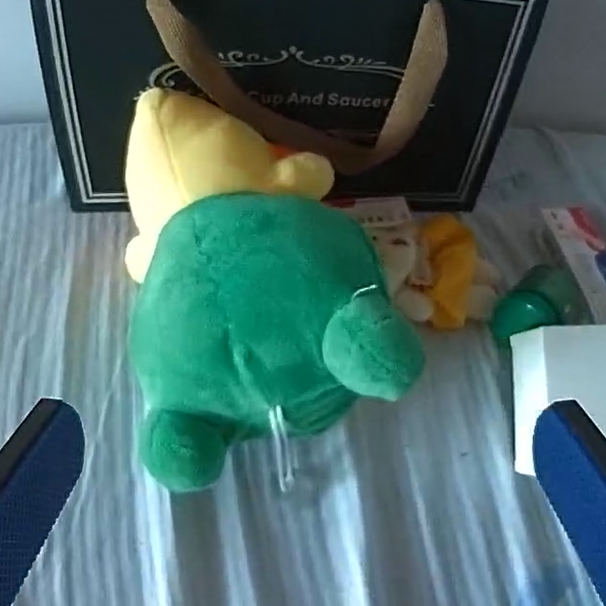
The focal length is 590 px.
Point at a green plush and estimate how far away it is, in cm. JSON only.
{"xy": [265, 307], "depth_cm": 22.6}
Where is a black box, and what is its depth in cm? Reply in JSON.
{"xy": [308, 15], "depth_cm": 28.6}
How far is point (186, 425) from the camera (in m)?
0.24
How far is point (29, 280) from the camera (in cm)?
33.2
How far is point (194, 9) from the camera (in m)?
0.28
